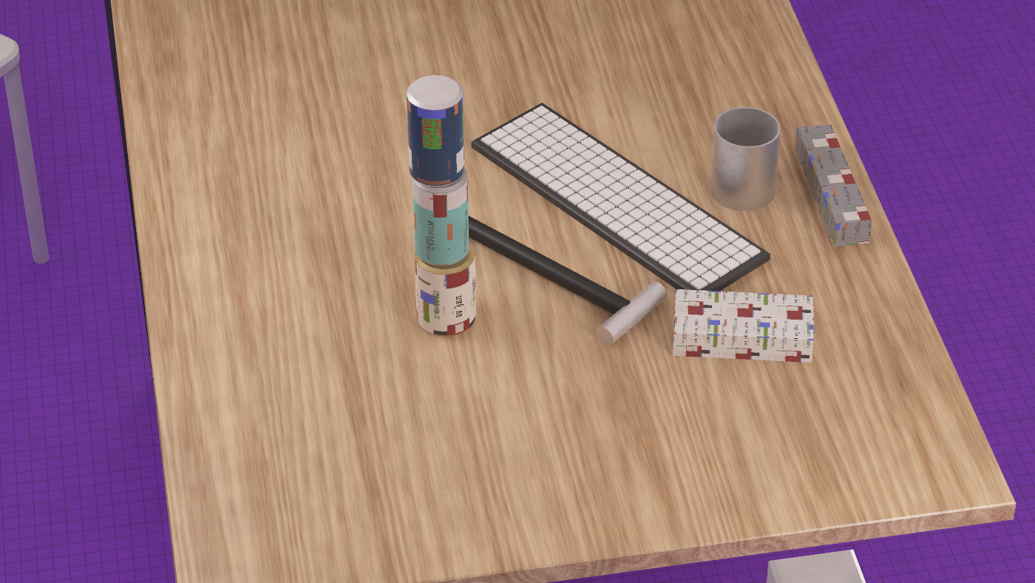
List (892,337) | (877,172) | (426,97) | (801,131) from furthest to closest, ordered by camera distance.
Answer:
(877,172), (801,131), (892,337), (426,97)

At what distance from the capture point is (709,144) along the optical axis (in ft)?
11.685

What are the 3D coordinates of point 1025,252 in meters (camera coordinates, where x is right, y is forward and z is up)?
(0.907, 4.695, 0.069)

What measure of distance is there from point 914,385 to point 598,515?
44.8 cm

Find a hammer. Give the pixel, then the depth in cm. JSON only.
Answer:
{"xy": [574, 282], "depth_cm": 331.3}

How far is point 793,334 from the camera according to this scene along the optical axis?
3214 mm

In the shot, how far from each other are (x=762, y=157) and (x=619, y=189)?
0.644 ft

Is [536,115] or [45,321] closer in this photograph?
[536,115]

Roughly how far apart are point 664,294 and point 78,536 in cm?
129.8

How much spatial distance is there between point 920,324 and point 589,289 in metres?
0.416

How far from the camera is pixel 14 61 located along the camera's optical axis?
438.1 cm

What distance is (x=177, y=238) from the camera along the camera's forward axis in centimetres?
341.4

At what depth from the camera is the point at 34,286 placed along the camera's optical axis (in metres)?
4.630

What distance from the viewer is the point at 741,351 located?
322.9 centimetres

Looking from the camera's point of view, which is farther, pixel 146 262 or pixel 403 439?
pixel 146 262

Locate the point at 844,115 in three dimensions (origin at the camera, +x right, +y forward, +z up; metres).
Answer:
(0.623, 4.999, 0.334)

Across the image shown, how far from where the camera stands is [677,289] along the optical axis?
10.750 feet

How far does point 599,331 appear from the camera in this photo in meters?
3.254

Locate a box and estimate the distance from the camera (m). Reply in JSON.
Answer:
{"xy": [744, 325], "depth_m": 3.225}
